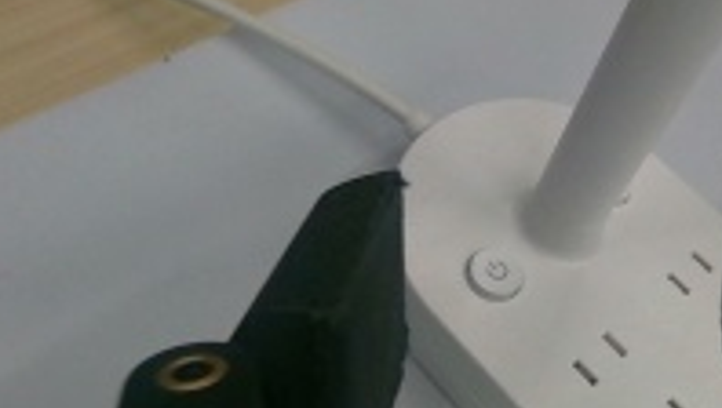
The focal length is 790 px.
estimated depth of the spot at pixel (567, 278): 0.219 m.
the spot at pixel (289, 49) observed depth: 0.283 m.
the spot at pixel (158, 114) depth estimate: 0.273 m.
